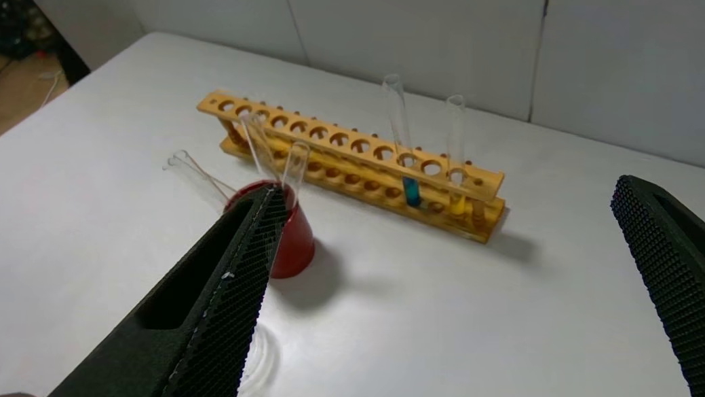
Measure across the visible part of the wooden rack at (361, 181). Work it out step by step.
Real span ≈ 41.3 cm
Edge pixels: (197, 105), (502, 211)
Span in pixels = √((502 − 197)² + (211 − 105)²) = 323 px
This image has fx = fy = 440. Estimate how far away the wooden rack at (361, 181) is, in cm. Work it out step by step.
Depth = focal length × real span ÷ span in pixels = 440 × 41.3 ÷ 323 = 56.3 cm
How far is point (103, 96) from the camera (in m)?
0.762
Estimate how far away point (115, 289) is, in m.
0.517
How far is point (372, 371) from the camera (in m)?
0.438
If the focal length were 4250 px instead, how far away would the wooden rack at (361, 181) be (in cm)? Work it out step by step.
Depth = focal length × real span ÷ span in pixels = 4250 × 41.3 ÷ 323 = 543.4 cm
